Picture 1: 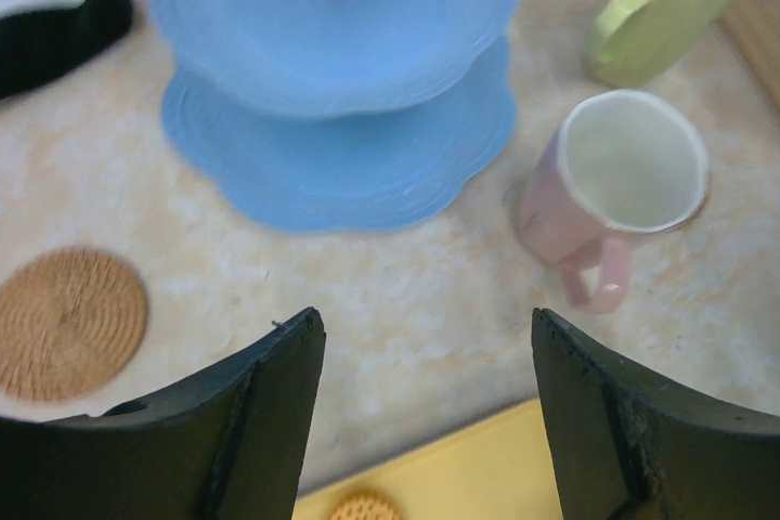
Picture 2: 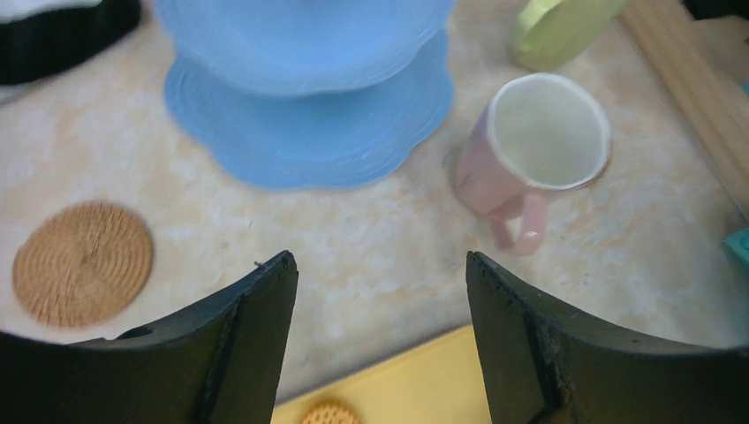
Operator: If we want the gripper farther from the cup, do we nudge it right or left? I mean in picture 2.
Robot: left
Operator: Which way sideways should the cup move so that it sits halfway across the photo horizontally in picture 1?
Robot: left
